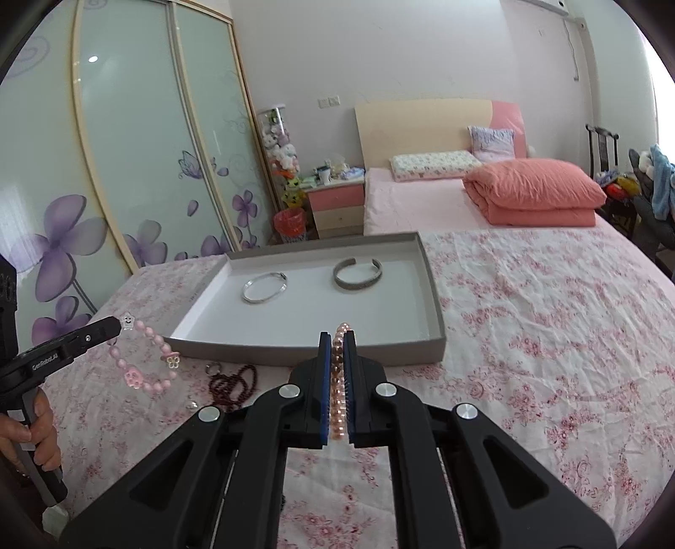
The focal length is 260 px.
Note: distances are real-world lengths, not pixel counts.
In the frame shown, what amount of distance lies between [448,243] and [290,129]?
2.108m

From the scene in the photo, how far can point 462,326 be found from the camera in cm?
24.8

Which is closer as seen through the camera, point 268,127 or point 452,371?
point 452,371

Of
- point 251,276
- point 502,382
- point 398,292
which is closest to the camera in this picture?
point 502,382

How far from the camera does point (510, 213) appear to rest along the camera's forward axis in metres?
0.938

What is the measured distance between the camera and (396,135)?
73.30 inches

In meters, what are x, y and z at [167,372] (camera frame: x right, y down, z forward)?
(-0.216, 0.125, 0.263)

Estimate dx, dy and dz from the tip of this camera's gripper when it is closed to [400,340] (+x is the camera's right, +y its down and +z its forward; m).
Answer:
(0.062, 0.030, 0.123)

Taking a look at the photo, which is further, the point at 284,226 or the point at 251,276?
the point at 284,226

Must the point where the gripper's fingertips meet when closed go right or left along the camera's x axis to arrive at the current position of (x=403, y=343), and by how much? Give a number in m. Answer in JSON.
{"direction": "right", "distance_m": 0.054}

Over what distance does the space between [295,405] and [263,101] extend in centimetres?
246.5

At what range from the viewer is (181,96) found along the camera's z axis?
3.585 ft

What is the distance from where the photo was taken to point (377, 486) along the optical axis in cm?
13.8

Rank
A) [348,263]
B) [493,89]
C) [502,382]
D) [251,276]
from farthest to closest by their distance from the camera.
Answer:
1. [493,89]
2. [251,276]
3. [348,263]
4. [502,382]

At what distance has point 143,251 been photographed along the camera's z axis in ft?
3.139

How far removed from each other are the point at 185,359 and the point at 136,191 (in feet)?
3.555

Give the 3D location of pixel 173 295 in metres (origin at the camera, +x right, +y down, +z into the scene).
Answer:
(-0.310, 0.040, 0.422)

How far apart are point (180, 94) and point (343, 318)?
168.5 centimetres

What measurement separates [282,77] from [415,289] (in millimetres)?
2288

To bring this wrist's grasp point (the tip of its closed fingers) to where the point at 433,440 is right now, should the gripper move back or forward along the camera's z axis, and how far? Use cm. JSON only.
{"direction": "back", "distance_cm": 7.7}

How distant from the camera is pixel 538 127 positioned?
156.9 cm

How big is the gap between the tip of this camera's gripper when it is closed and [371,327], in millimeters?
152

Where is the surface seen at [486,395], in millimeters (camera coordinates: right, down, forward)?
(126, 103, 177)

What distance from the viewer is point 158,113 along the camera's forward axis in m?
0.956

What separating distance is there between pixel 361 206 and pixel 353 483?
1.949 meters

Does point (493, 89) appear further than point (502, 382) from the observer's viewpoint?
Yes

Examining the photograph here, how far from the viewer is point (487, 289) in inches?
11.09
